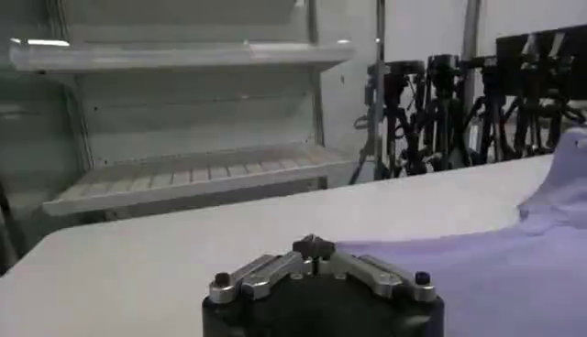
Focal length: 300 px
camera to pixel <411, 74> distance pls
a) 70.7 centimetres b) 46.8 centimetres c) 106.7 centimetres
c
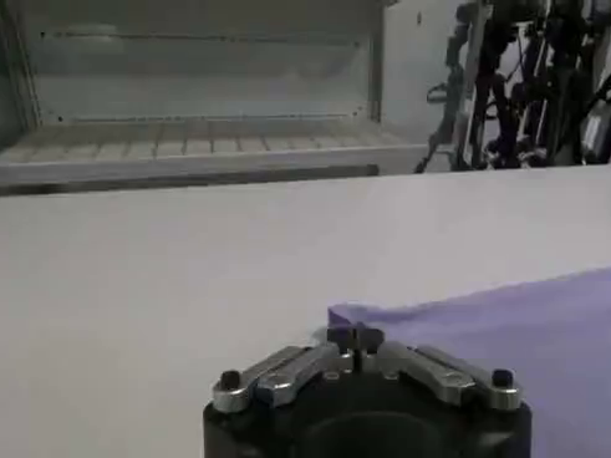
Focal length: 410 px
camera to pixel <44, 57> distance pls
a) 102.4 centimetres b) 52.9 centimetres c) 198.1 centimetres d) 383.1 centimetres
a
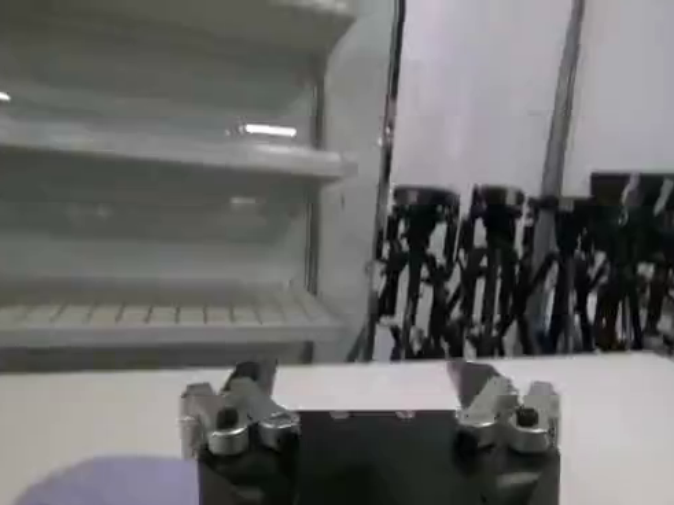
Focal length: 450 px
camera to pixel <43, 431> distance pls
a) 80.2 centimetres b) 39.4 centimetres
b
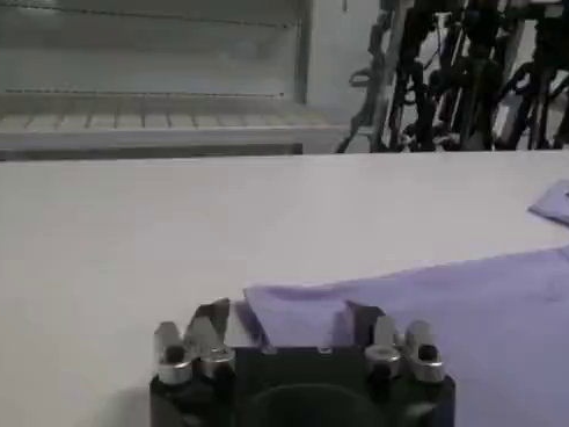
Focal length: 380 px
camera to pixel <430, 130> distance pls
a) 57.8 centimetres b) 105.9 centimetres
b
